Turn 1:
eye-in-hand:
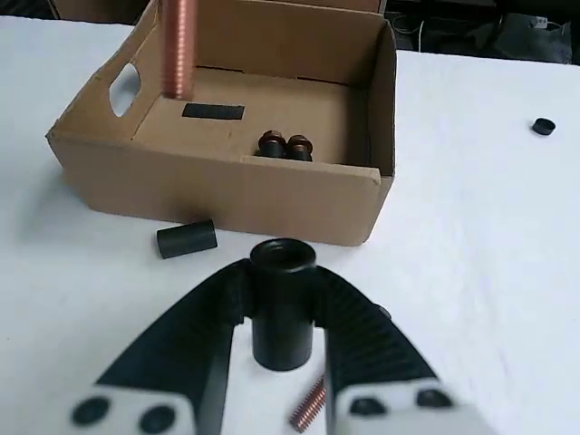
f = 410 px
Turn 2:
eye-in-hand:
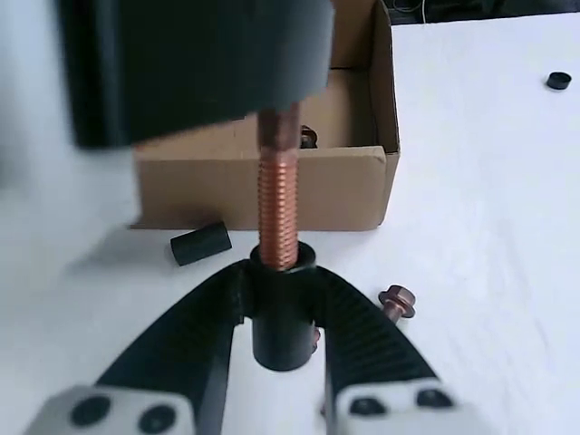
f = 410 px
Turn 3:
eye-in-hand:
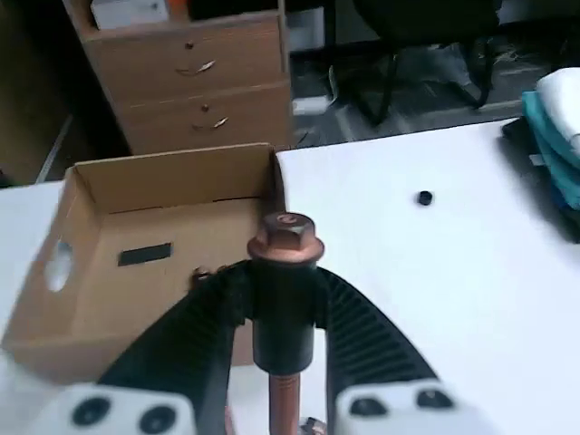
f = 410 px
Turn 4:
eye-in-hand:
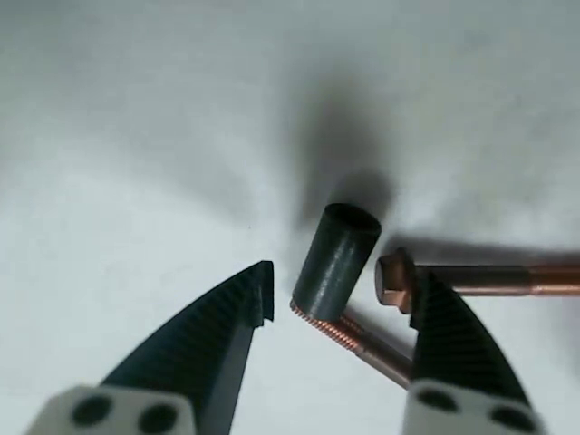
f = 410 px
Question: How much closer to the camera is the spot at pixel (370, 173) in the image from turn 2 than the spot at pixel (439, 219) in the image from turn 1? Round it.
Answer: 6 cm

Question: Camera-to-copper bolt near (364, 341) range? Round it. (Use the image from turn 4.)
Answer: Approximately 14 cm

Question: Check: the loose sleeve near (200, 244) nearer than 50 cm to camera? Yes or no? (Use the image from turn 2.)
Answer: Yes

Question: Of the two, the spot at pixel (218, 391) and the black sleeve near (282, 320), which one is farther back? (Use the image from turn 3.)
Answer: The black sleeve near (282, 320)

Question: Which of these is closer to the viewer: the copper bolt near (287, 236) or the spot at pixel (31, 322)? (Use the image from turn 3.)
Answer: The copper bolt near (287, 236)

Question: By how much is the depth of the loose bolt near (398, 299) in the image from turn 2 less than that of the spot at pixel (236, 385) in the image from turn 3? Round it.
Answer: 8 cm

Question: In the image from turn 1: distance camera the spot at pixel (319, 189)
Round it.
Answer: Approximately 22 cm

